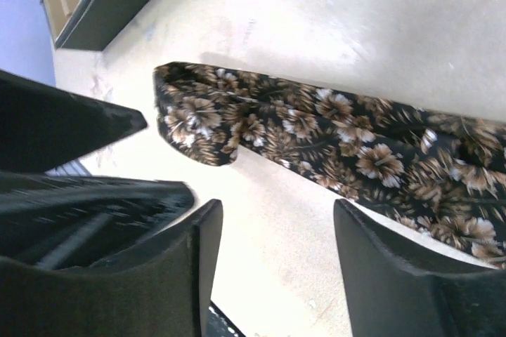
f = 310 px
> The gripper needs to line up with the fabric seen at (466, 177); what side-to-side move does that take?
right 8.3 cm
